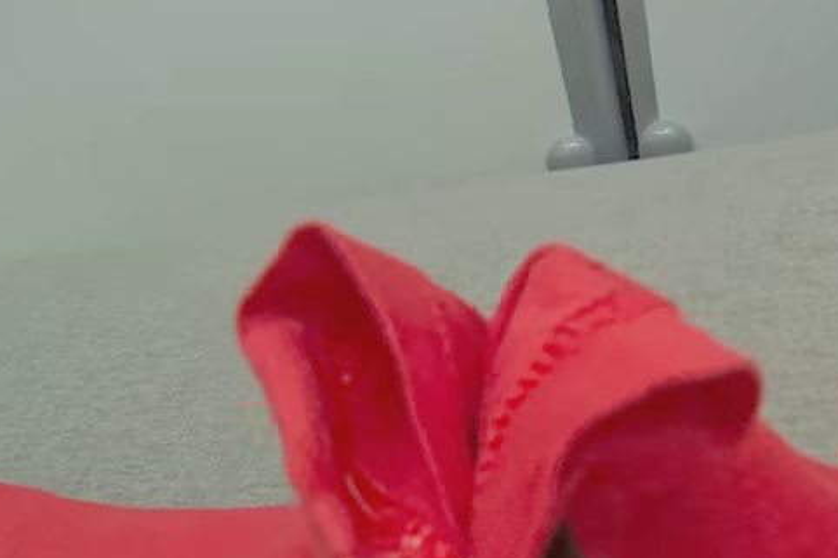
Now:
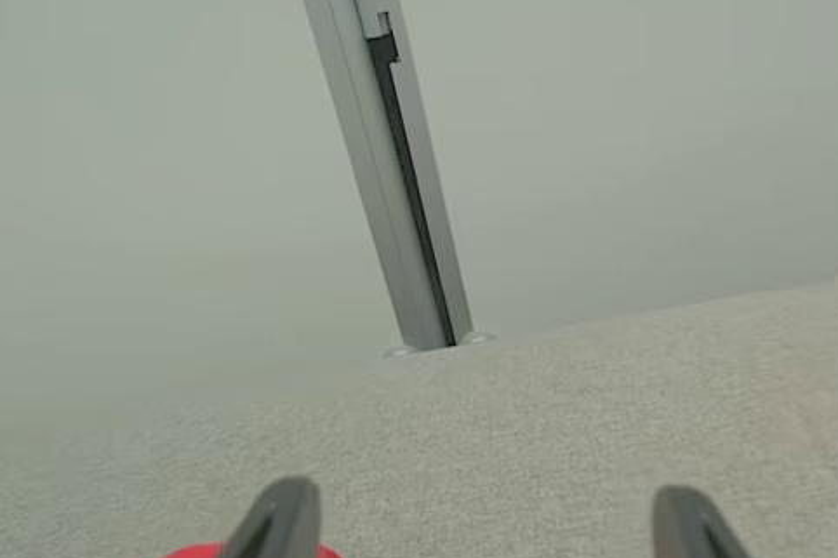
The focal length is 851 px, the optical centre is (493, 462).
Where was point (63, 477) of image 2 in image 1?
[193, 317]
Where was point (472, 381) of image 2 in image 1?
[667, 222]
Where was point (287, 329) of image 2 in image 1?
[444, 116]
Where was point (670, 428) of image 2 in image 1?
out of view
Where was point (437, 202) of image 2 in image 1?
out of view
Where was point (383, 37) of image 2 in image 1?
out of view
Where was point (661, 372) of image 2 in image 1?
out of view
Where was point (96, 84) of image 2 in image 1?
out of view
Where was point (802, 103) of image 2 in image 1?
out of view
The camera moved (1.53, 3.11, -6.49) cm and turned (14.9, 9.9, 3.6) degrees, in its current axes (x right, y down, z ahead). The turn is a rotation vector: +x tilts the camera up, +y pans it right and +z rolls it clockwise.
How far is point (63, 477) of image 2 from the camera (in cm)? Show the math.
In image 1: (193, 317)
Lens distortion: small
With the camera's turn undone = (193, 317) rotated by (-14.9, -9.9, -3.6) degrees = (15, 563)
Parallax in y = 563 - 477 = 86 px
Pixels from centre = 563 - 462 = 101 px
Depth = (focal length · move down - pixels from centre · move ahead) / parallax = (851 · 3.11 - 101 · (-6.49)) / 86 = (2646.61 - (-655.49)) / 86 = 3302.1 / 86 = 38.4 cm
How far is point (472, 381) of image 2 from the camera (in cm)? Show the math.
In image 1: (667, 222)
Lens distortion: small
With the camera's turn undone = (667, 222) rotated by (-14.9, -9.9, -3.6) degrees = (506, 447)
Parallax in y = 447 - 381 = 66 px
Pixels from centre = 447 - 462 = -15 px
Depth = (focal length · move down - pixels from centre · move ahead) / parallax = (851 · 3.11 - (-15) · (-6.49)) / 66 = (2646.61 - 97.35) / 66 = 2549.26 / 66 = 38.6 cm
